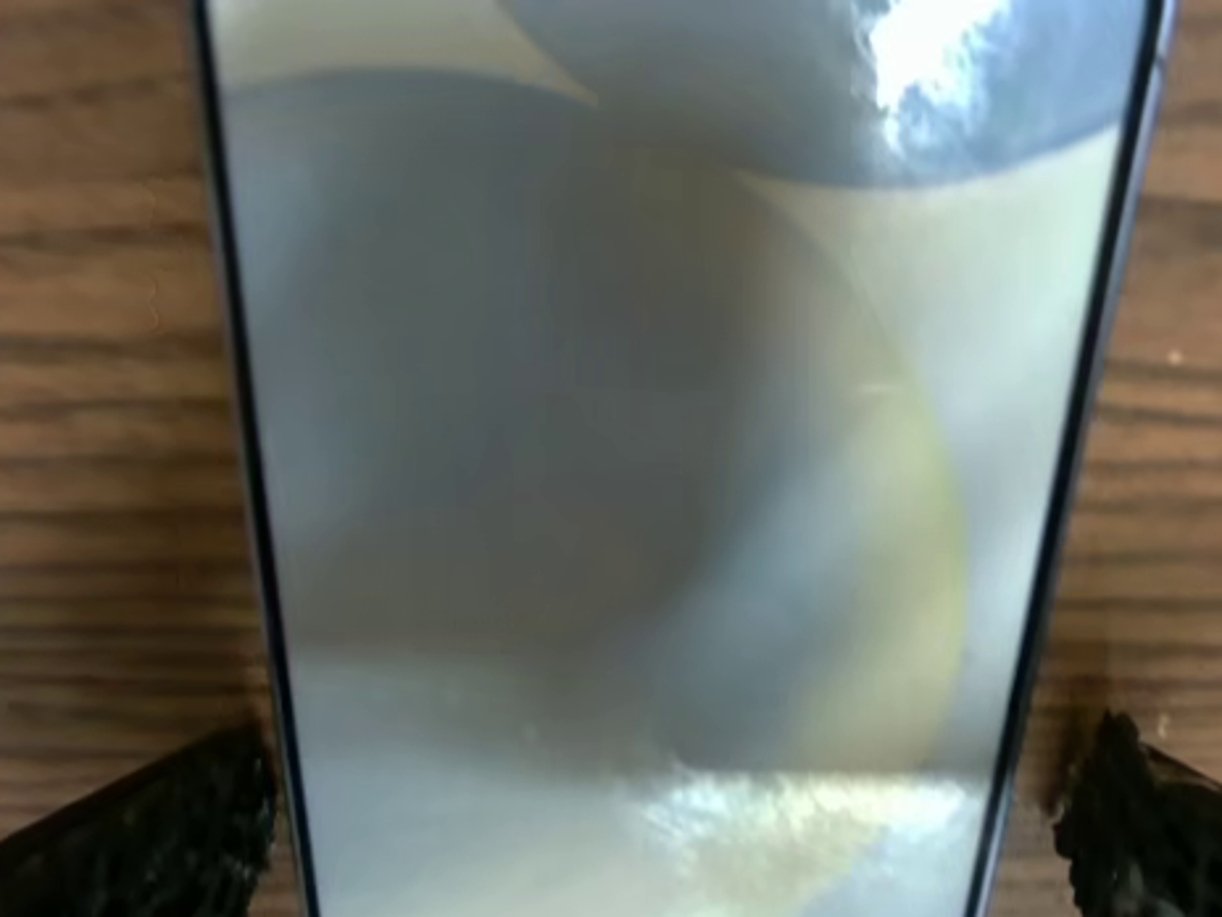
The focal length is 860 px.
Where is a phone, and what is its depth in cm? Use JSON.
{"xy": [672, 251], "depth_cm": 7.7}
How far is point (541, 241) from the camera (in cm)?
7.7
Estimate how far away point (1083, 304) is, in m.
0.080
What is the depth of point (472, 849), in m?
0.099
